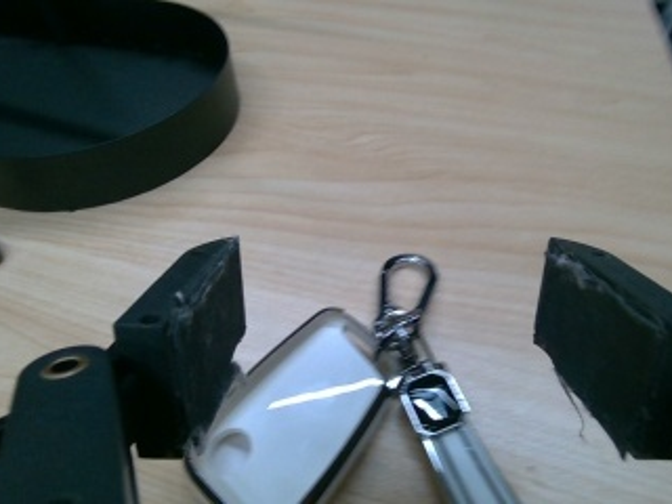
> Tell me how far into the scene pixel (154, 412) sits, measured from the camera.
7.1 cm
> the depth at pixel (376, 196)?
20.9 cm
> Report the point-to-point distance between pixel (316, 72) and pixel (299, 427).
22.2 cm
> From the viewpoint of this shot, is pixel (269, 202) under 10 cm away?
No
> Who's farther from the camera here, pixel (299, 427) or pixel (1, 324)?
Pixel (1, 324)
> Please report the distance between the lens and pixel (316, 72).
28.4 cm
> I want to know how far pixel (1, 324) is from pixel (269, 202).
11.2 cm
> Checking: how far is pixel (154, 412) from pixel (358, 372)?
8.0 cm
